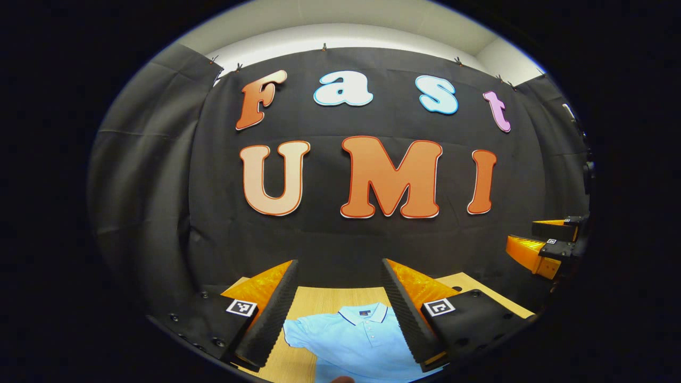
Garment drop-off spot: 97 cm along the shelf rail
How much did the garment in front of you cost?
I can't tell what the garment cost from this photo.
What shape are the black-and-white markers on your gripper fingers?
The markers on my gripper fingers are square.
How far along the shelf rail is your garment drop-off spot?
97 cm
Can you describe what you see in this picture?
Through a round wide-angle view, I see my two gripper fingers over a wooden table with a light blue collared shirt on it, and behind it a black cloth backdrop with colorful letters reading "Fast UMI".
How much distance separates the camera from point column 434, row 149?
about 55.7 centimetres
